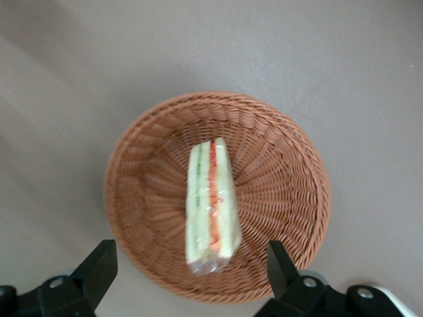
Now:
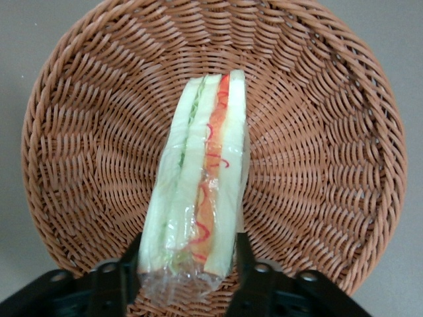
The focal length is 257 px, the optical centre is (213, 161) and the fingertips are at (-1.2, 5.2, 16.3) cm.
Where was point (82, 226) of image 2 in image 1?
[145, 245]
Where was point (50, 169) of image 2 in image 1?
[122, 215]
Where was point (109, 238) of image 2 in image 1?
[162, 249]
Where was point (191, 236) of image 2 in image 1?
[210, 241]
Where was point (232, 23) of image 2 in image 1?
[210, 112]
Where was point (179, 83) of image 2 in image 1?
[186, 148]
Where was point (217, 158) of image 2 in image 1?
[216, 198]
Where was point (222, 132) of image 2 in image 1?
[216, 182]
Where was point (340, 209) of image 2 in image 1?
[301, 205]
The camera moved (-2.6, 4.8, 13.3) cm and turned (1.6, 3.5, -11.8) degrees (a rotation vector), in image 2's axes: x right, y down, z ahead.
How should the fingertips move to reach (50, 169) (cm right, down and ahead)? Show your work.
Match in image 1: (122, 215)
Lens distortion: small
With the camera's turn undone = (122, 215) rotated by (-1.6, -3.5, 11.8) degrees = (93, 202)
Shift in x = 93 - 50 = 43 px
Pixels from centre = 93 - 213 = -120 px
Depth = (focal length × move right - pixels from centre × move ahead) / shift = (257 × (-2.6) - (-120) × 13.3) / 43 = (-668.2 - (-1596)) / 43 = 927.8 / 43 = 21.6 cm
Right of the camera ≈ -13.8 cm
Down from the camera ≈ 0.6 cm
From the fingertips = (right, down, depth) - fingertips = (-13.8, 0.6, 21.6) - (-1.2, 5.2, 16.3) = (-12.6, -4.6, 5.3) cm
Between the fingers? no
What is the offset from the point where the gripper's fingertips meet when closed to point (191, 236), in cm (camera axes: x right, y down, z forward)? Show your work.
Match in image 1: (210, 241)
Lens distortion: small
With the camera's turn undone = (210, 241) rotated by (-1.6, -3.5, 11.8) degrees = (177, 245)
Shift in x = 177 - 191 = -14 px
Pixels from centre = 177 - 213 = -36 px
Depth = (focal length × move right - pixels from centre × move ahead) / shift = (257 × (-2.6) - (-36) × 13.3) / (-14) = (-668.2 - (-478.8)) / (-14) = -189.4 / (-14) = 13.5 cm
Right of the camera = (x - centre x) × depth / focal length = (191 - 213) × 13.5 / 257 = -1.2 cm
Down from the camera = (y - centre y) × depth / focal length = (236 - 161) × 13.5 / 257 = 3.9 cm
From the fingertips = (right, down, depth) - fingertips = (-1.2, 3.9, 13.5) - (-1.2, 5.2, 16.3) = (0.0, -1.3, -2.8) cm
Between the fingers? maybe
